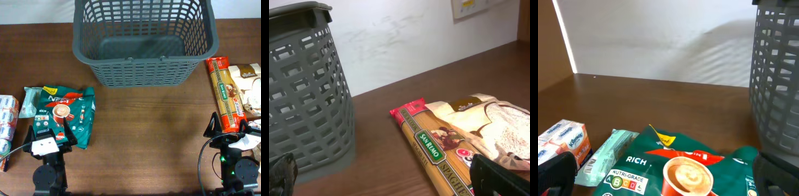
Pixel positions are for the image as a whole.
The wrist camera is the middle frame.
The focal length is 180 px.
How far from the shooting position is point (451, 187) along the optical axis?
22.8 centimetres

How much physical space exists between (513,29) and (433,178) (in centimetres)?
64.1

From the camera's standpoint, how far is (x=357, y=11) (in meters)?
0.510

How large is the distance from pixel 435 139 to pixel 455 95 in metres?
0.197

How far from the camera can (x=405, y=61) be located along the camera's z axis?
2.004 ft

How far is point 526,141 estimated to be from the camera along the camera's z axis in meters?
0.277

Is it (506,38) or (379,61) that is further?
(506,38)

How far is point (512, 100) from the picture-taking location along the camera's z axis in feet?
1.291

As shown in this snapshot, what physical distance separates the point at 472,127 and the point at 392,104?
0.239m

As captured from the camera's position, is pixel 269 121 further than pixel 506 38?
No

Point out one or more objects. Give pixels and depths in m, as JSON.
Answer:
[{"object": "spaghetti pack", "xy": [440, 152], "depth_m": 0.273}]

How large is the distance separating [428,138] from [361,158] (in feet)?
0.468

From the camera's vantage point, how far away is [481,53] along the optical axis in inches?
25.81

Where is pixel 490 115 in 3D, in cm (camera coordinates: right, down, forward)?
(16.0, 3.0, 32.6)

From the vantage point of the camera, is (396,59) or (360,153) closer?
(360,153)

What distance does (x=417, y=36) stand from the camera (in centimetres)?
58.4

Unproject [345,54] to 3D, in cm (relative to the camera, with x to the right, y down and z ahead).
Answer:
(-17.2, -14.0, 55.2)

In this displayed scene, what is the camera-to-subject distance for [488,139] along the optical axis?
11.74 inches
